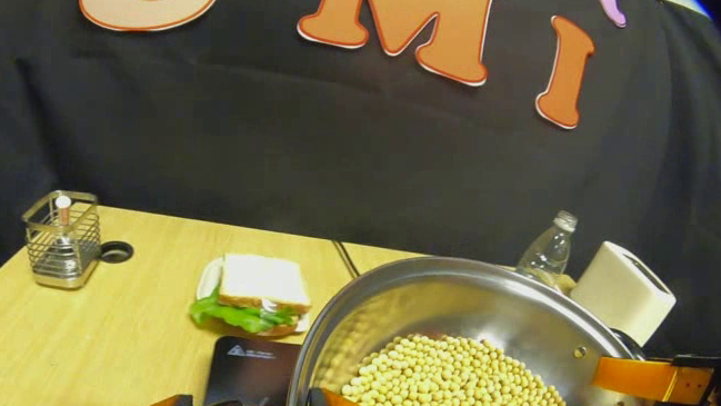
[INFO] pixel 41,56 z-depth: 39.4 cm
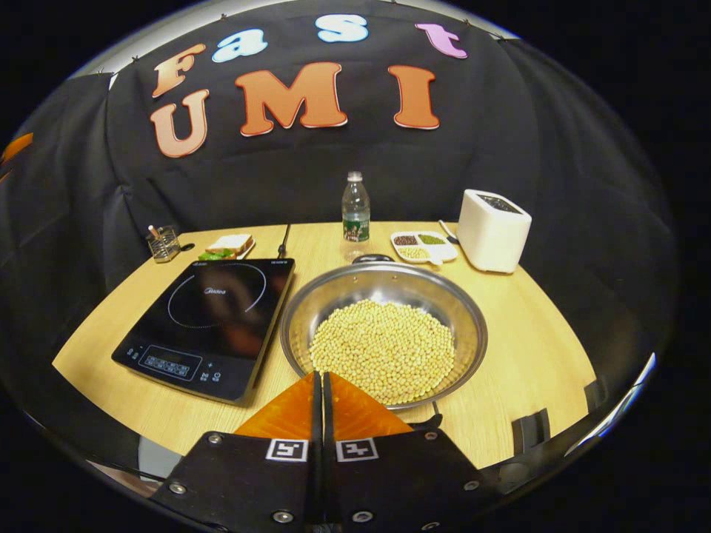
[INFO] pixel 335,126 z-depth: 61.4 cm
